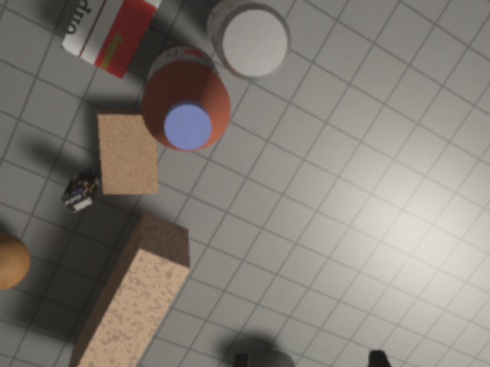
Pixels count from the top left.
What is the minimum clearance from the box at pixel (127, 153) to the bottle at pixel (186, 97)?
0.007 m.
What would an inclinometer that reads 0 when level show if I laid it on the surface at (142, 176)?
0°.
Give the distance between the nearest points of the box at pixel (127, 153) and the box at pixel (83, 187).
0.005 m.
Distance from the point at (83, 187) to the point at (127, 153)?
0.053 m.
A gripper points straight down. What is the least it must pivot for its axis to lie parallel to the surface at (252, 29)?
90°.
